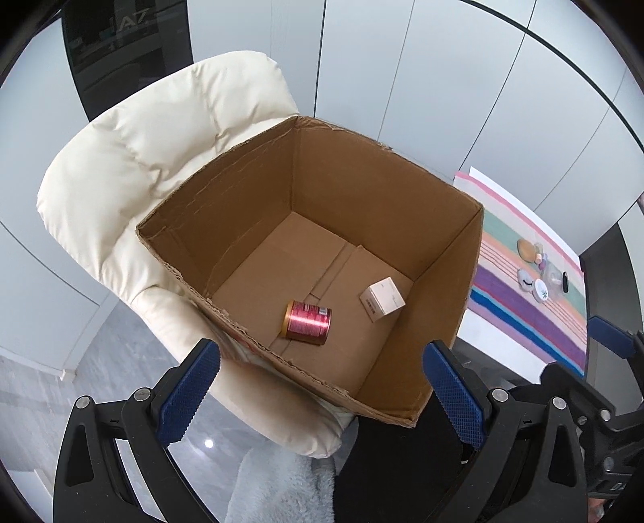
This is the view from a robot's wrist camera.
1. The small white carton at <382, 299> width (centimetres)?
6.0 cm
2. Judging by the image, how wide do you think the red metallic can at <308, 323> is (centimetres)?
6.5 cm
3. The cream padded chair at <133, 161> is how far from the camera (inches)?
10.5 in
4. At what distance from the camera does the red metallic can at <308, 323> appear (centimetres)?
33.5 cm
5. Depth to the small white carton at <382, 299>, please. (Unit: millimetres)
364 mm
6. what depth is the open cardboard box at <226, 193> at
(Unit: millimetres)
303 mm
